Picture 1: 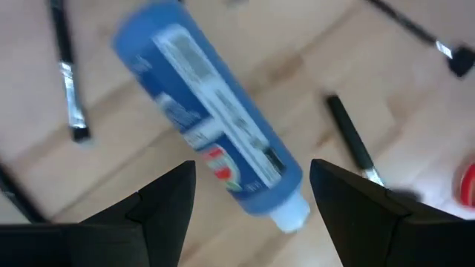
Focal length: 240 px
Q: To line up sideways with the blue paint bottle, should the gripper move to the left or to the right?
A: Left.
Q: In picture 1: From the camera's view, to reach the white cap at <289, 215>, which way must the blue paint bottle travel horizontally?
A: Right.
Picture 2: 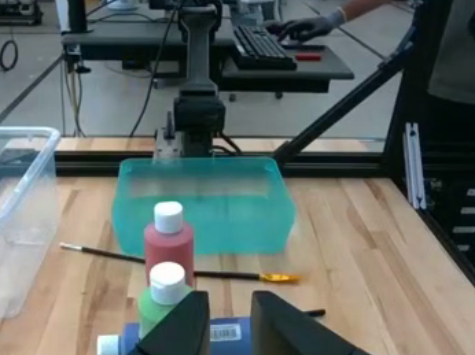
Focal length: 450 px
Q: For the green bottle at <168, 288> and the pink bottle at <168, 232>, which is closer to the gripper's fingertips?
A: The green bottle.
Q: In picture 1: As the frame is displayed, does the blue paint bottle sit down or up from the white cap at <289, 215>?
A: Up.
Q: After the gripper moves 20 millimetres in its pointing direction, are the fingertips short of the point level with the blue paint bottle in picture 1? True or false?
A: True.
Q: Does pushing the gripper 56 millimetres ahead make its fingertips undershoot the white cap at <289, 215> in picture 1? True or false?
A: False.
